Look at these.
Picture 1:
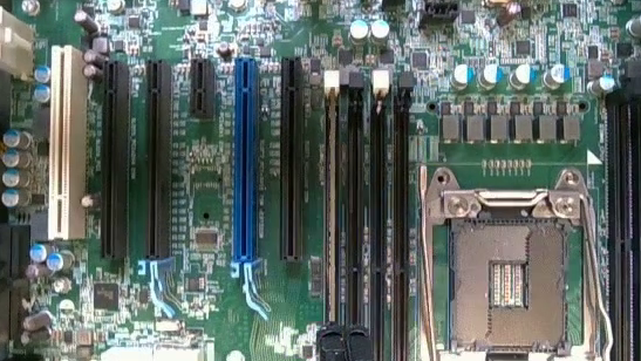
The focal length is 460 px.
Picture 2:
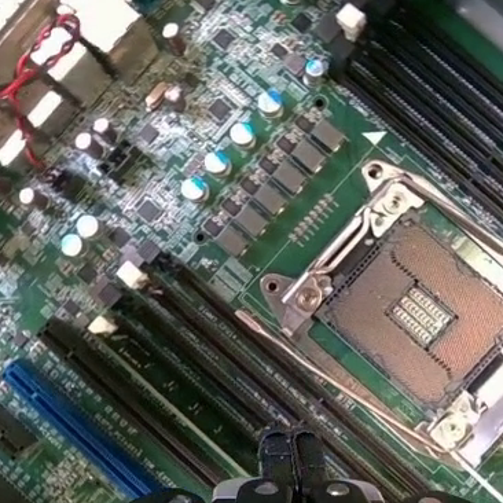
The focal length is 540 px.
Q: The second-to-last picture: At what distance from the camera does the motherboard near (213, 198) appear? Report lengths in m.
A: 0.212 m
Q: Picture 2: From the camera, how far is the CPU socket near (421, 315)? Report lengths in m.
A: 0.196 m
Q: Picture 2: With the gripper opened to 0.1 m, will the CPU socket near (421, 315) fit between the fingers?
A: yes
